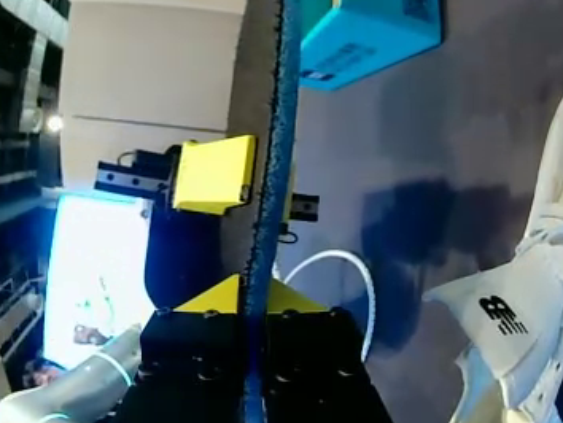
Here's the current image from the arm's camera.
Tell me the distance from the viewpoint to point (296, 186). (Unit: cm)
87.4 centimeters.

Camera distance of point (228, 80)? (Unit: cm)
Looks like 170.9 centimeters.

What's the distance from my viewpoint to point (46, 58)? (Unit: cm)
I'd say 514.1 centimeters.

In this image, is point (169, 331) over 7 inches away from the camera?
no

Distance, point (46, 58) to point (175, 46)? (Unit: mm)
I'd say 5993 millimeters.

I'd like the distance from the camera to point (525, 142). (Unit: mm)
Approximately 234 millimeters.

